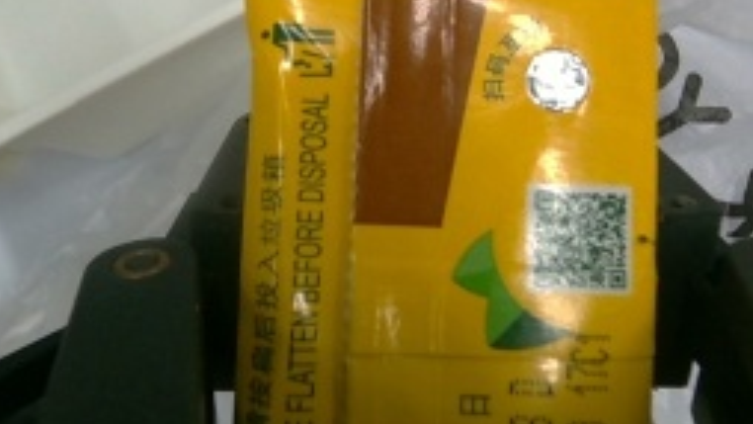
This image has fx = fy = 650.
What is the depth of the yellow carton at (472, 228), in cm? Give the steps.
Physical span ~ 4.6 cm
Endpoints: (246, 226), (652, 230)
Apparent span = sqrt((652 - 246)**2 + (230 - 226)**2) = 406 px
Depth = focal length * physical span / apparent span = 650 * 4.6 / 406 = 7.4 cm
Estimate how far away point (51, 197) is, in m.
0.24
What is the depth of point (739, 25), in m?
0.19
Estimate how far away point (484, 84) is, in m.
0.07
